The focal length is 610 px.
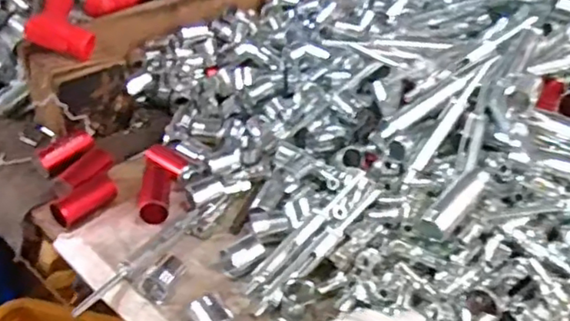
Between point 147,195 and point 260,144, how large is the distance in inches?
5.36

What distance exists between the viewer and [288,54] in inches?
29.88

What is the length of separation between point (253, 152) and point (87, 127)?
0.197 meters

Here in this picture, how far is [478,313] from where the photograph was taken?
0.434m

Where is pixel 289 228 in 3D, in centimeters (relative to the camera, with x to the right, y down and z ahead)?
(0.5, 6.4, 56.7)

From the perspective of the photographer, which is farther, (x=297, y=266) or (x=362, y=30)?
(x=362, y=30)

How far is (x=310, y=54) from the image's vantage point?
2.431ft

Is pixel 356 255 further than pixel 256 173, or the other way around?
pixel 256 173

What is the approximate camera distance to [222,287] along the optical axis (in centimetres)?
53.5

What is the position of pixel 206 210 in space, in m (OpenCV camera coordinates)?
(-0.078, 0.049, 0.598)

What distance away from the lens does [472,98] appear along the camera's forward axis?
58.4cm

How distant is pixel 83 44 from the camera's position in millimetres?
695

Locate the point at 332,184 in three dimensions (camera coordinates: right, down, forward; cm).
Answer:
(4.6, 2.4, 59.5)

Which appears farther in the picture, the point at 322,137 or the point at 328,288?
the point at 322,137

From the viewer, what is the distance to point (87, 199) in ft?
1.976

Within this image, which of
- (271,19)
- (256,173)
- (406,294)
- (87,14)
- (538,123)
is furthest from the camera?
(271,19)

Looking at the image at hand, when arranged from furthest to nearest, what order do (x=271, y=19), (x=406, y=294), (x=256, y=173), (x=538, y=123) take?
(x=271, y=19)
(x=256, y=173)
(x=538, y=123)
(x=406, y=294)

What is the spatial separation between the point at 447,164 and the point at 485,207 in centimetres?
6.4

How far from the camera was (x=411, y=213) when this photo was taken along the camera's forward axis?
0.520 meters

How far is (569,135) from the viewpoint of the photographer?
53.1 cm

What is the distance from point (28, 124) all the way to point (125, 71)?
133 mm

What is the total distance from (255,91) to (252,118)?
35mm

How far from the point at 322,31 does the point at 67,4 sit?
315 mm
